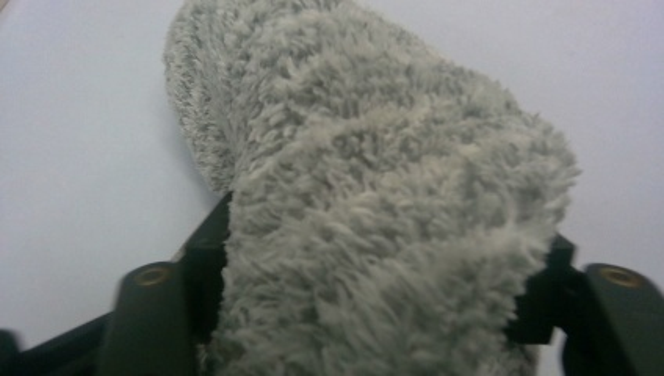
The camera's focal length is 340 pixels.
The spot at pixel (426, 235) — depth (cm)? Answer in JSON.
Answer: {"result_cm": 5.5}
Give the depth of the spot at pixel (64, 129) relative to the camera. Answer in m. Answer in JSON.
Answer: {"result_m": 0.143}
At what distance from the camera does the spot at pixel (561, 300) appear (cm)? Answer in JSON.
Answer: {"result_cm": 6.9}
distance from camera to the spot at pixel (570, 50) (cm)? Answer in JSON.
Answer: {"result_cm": 16.6}
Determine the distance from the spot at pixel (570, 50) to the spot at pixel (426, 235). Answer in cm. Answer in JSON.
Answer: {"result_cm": 16.9}
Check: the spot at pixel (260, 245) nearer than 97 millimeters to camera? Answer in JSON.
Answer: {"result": true}
